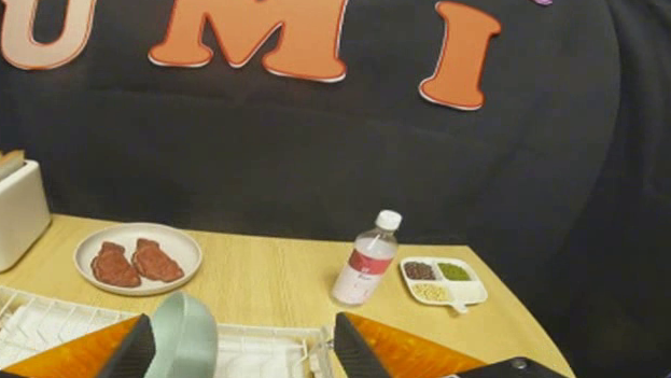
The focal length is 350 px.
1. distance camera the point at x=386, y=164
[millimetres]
667 millimetres.
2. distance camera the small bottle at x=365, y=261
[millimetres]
480 millimetres.
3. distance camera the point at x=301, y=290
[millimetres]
564 millimetres.
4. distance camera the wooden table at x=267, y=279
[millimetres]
565 millimetres.
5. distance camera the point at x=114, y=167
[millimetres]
555 millimetres.
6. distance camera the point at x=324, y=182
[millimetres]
655 millimetres.
